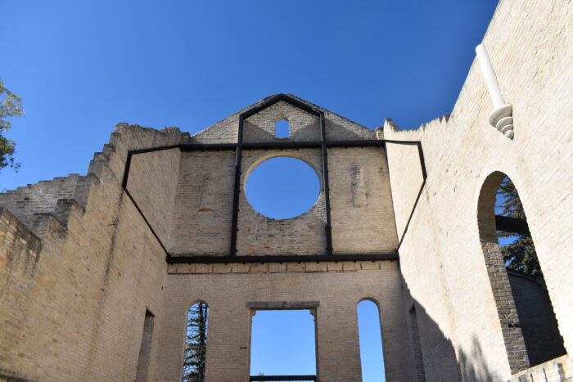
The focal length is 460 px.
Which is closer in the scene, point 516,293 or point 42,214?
point 42,214

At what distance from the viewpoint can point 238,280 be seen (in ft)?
44.4

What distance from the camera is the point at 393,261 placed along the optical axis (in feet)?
45.0

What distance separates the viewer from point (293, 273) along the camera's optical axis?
13.6 m

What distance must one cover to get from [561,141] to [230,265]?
10147 mm

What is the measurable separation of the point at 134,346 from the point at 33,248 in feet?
16.4

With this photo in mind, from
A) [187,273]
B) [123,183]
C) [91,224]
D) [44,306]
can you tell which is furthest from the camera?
[187,273]

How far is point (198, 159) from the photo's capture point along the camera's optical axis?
1590 cm

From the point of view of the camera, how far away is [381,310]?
1302 cm

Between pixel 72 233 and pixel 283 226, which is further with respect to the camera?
pixel 283 226

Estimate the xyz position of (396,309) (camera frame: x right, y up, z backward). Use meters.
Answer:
(3.11, -3.35, -13.02)

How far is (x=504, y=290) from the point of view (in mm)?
7320

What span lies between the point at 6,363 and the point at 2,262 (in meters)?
1.47

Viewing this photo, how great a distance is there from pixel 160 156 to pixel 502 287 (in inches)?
399

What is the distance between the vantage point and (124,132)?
38.2 ft

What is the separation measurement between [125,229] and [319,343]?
596 cm

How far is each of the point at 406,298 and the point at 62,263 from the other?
8.77m

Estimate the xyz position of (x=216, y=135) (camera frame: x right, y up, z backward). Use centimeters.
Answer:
(-248, 197, -1634)

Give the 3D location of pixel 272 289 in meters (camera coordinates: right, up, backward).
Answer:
(-0.42, -2.86, -13.42)

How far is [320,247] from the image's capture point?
46.3 feet

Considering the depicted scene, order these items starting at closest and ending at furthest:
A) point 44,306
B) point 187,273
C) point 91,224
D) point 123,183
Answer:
point 44,306, point 91,224, point 123,183, point 187,273

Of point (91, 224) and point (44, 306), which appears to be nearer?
point (44, 306)

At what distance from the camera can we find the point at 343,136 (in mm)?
16172
